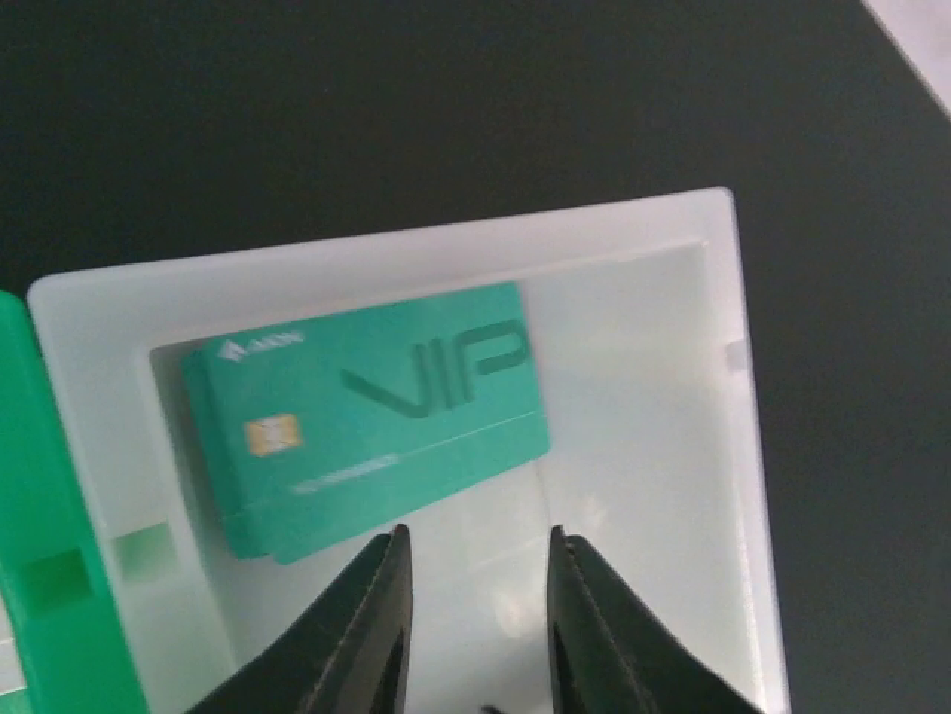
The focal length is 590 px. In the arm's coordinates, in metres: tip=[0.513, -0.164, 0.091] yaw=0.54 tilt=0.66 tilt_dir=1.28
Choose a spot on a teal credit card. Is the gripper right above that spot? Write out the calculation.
Teal credit card: at (342, 423)
Spot straight below the gripper: (357, 482)
Offset right in the picture ≈ -0.004 m
Offset up in the picture ≈ 0.016 m
Picture right, in the arm's axes = (cos(yaw), sin(yaw)) = (cos(0.54), sin(0.54)) = (0.858, 0.514)
Picture up, in the arm's axes = (-sin(yaw), cos(yaw)) = (-0.514, 0.858)
Move = offset right × picture right + offset up × picture up = -0.004 × (0.858, 0.514) + 0.016 × (-0.514, 0.858) = (-0.012, 0.012) m
Goal = tip + move = (0.513, -0.164) + (-0.012, 0.012) = (0.501, -0.152) m
Distance to move = √((-0.012)² + 0.012²) = 0.017 m
Lined up (within 0.02 m)? 0.017 < 0.02, so yes
